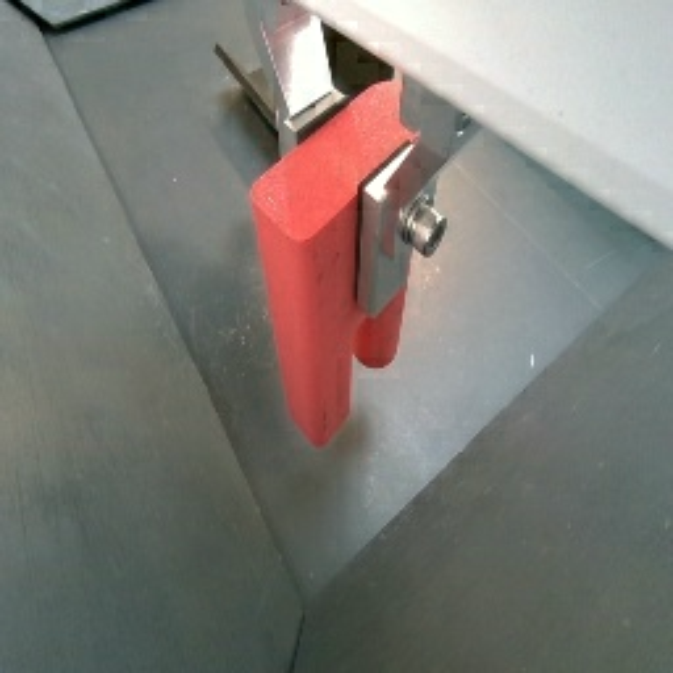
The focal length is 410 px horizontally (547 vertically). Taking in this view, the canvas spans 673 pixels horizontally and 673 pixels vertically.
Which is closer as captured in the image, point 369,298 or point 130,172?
point 369,298

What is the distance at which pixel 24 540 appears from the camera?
0.139 m

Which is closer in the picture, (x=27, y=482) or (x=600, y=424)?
(x=27, y=482)

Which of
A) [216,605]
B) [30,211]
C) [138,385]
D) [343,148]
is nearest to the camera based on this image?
[343,148]

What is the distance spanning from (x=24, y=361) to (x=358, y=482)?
168mm

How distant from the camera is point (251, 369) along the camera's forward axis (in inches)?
10.29

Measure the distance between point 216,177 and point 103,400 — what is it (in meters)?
0.191

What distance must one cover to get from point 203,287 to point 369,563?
178 millimetres

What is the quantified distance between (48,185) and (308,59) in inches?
9.00

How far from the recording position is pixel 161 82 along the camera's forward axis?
0.397 meters

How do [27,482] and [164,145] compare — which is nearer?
[27,482]

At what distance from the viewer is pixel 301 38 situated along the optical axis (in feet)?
0.388

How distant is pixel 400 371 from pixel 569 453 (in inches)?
3.98

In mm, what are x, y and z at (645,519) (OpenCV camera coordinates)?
(113, 49, 145)

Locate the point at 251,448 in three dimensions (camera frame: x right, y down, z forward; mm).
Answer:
(-45, 49, 239)

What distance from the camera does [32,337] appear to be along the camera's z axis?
188 millimetres

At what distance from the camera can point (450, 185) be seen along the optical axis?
33.8 centimetres

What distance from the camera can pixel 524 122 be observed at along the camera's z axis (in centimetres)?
6.2

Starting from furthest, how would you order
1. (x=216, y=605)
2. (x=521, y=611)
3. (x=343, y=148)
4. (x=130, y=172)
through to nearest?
(x=130, y=172) > (x=216, y=605) > (x=521, y=611) > (x=343, y=148)

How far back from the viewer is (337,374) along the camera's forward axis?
16.5cm

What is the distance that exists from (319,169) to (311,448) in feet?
0.492

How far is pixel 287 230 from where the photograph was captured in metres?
0.108

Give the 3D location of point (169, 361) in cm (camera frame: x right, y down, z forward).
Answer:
(-9.2, 1.1, 23.7)
